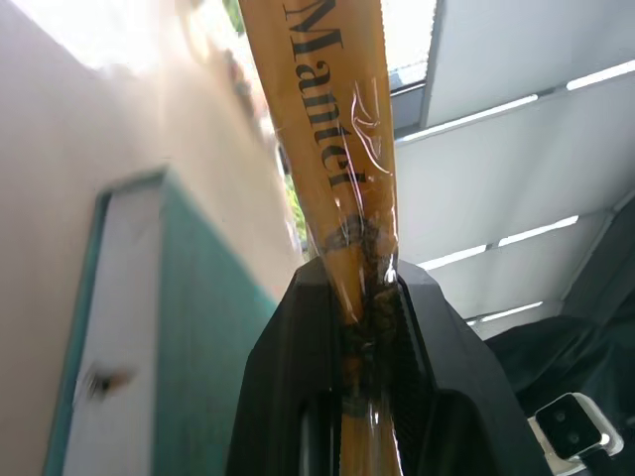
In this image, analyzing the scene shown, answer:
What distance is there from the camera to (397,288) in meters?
0.073

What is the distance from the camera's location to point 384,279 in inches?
2.85

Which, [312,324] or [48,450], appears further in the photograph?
[48,450]

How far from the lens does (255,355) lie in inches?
2.60

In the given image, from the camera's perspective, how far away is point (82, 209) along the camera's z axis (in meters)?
0.134

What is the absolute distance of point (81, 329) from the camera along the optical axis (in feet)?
0.377

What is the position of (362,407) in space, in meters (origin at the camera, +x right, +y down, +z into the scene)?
(0.009, 0.033, 0.076)

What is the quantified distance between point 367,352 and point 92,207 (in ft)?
0.381

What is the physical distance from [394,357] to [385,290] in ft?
0.043

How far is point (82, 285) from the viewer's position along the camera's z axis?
12.2 centimetres

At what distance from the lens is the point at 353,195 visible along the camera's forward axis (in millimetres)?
68

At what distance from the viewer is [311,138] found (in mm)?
68

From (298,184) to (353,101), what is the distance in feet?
0.058

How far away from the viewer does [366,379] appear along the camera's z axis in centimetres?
7.5

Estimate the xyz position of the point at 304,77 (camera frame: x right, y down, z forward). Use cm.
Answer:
(-0.2, -2.8, 6.6)

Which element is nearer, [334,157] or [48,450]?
[334,157]

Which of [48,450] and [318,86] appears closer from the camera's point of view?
[318,86]

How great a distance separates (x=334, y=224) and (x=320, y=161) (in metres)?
0.011

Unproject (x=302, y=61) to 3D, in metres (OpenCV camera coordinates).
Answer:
(-0.003, -0.030, 0.066)
